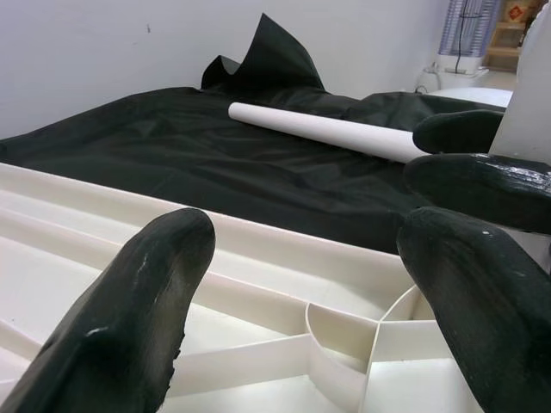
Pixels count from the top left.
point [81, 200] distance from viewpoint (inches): 12.3
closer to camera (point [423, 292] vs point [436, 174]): point [423, 292]
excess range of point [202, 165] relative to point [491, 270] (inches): 13.7
